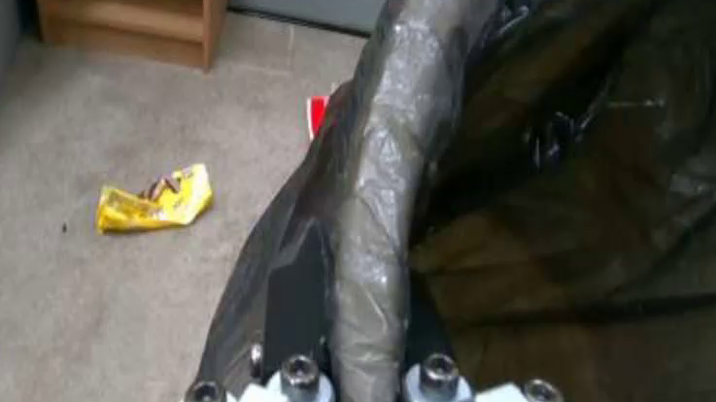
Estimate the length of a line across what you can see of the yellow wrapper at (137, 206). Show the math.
Physical size: about 18.3 cm
Endpoints: (96, 217), (211, 189)
Size in the image = sqrt((211 - 96)^2 + (217 - 189)^2) = 118 px
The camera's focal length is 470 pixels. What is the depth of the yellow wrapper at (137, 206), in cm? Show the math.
Depth = focal length * physical size / size in the image = 470 * 18.3 / 118 = 72.9 cm
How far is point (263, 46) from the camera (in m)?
1.21
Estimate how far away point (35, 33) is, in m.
1.09
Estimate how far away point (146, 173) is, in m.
0.85
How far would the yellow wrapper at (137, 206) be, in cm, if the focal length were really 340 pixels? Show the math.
Depth = focal length * physical size / size in the image = 340 * 18.3 / 118 = 52.7 cm
